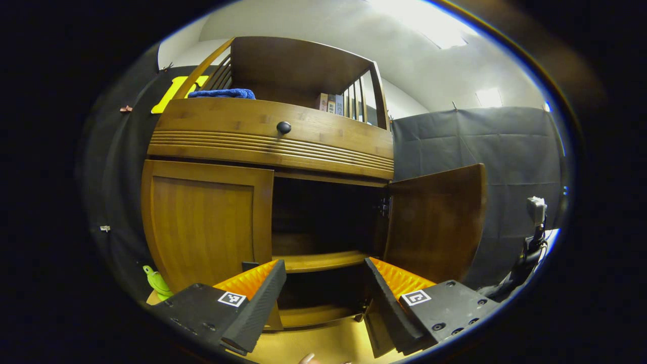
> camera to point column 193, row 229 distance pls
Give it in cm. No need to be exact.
22 cm
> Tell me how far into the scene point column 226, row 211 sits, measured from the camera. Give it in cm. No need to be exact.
25 cm
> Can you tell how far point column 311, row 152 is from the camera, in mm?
309 mm
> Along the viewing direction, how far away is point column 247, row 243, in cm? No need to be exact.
26 cm
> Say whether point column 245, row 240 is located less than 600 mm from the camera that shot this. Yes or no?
yes
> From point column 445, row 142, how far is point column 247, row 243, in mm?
1372 mm
